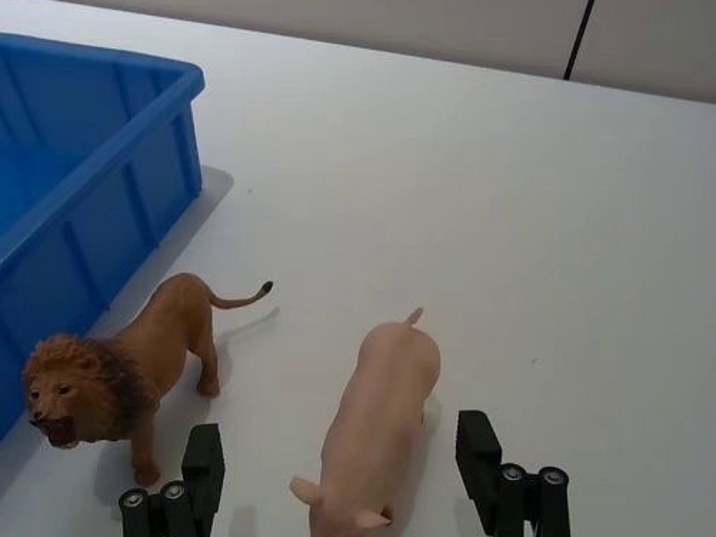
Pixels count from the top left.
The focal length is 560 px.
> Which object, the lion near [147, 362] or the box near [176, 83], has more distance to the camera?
box
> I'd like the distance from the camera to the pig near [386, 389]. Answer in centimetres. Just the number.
18.9
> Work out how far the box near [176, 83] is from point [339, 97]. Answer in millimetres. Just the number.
165
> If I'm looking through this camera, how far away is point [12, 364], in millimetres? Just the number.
207
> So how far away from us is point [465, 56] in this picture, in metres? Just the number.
0.475
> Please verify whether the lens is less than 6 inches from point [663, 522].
Nope
